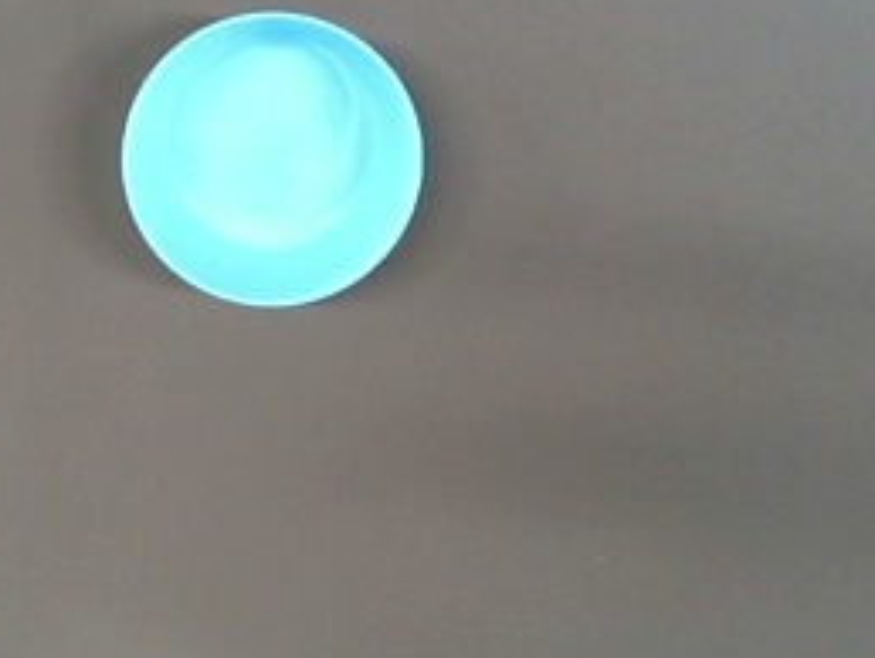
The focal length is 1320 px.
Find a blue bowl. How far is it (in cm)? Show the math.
Location: (273, 130)
Endpoints: (167, 265), (378, 54)
Apparent size = sqrt((378 - 167)^2 + (265 - 54)^2) = 298 px
True size: about 12.1 cm
Depth = focal length * true size / apparent size = 1320 * 12.1 / 298 = 53.6 cm
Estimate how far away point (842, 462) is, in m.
0.611
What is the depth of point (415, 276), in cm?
58.2
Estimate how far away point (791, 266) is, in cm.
58.5
